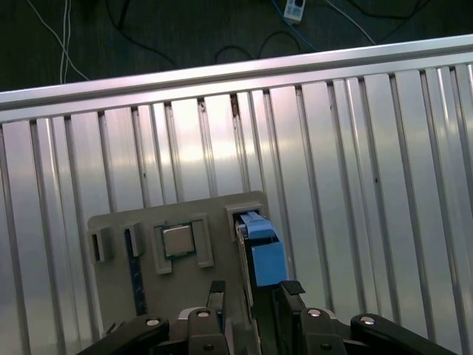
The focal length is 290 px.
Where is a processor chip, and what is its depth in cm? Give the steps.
Location: (178, 239)
Edge pixels: (175, 226), (180, 255)
Size in the image = √((180 − 175)² + (255 − 226)²) = 29 px
Actual size ≈ 3.3 cm
Distance from the camera = focal length × actual size / size in the image = 290 × 3.3 / 29 = 33.0 cm
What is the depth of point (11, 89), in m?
1.180
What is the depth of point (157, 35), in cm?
119.4
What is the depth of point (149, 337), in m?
0.103
